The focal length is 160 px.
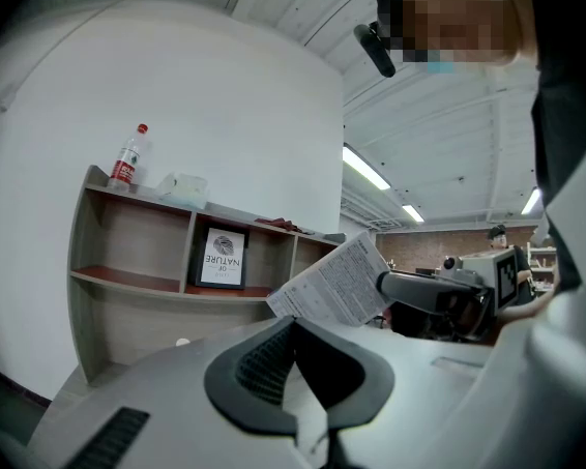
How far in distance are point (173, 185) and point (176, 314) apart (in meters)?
0.406

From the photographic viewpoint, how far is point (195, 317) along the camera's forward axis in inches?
17.33

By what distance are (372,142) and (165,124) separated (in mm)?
2299

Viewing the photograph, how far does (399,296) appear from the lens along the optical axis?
0.136 meters

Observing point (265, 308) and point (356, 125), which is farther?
point (356, 125)

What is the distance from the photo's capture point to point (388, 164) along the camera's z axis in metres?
2.409

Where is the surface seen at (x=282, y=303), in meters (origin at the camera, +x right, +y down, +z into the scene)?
(-0.013, 0.083, 0.177)

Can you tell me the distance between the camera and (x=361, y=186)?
326.0cm

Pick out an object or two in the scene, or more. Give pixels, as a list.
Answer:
- bottle (128, 158)

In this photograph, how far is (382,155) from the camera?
2260 millimetres

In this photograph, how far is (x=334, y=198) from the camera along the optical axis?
848 mm

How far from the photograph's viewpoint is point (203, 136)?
0.495 m

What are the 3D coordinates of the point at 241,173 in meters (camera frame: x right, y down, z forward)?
(-0.198, -0.239, 0.569)

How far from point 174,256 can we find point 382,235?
591.0 centimetres

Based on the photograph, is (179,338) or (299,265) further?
(299,265)

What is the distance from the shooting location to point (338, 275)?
0.170 metres

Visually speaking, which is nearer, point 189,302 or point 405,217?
point 189,302

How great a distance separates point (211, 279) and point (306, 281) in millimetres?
390
